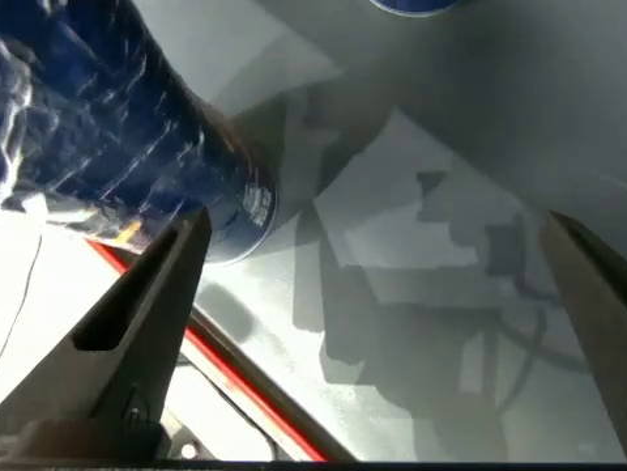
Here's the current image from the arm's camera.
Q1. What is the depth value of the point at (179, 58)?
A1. About 0.251m.

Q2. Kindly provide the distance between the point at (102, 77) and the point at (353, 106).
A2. About 0.162m.

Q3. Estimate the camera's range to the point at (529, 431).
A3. About 0.191m.

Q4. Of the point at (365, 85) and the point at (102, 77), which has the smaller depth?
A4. The point at (102, 77).

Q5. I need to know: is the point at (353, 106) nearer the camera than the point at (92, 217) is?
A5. Nope.

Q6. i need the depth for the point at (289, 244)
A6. About 0.223m.

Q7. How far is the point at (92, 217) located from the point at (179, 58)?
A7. About 0.162m.

